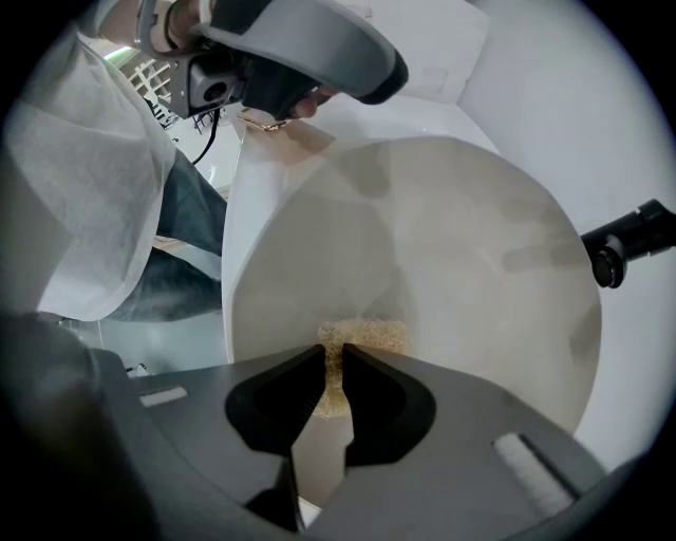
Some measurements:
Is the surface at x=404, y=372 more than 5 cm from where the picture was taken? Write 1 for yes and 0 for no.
1
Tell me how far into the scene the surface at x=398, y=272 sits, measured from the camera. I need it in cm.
13.2 cm
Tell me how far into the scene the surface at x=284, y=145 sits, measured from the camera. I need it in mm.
116 mm
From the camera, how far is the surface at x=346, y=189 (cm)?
12.4 cm
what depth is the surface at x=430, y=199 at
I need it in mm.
137 mm
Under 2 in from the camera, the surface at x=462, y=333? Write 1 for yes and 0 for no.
0
